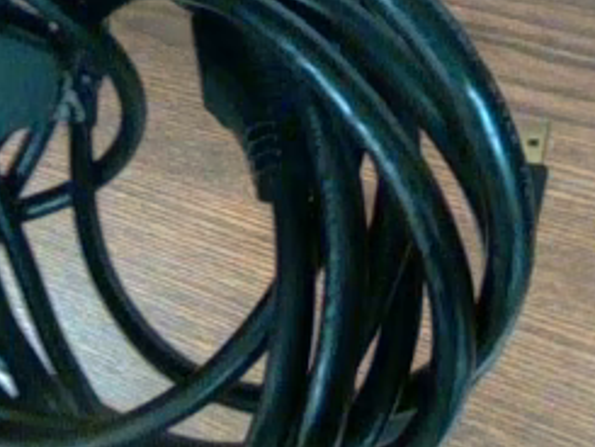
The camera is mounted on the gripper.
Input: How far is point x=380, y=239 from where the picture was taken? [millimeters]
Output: 116 mm from the camera.
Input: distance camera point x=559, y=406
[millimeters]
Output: Looks like 258 mm.
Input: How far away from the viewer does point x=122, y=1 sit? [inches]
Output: The depth is 5.2 in.
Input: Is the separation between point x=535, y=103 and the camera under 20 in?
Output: Yes
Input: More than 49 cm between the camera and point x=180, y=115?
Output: No
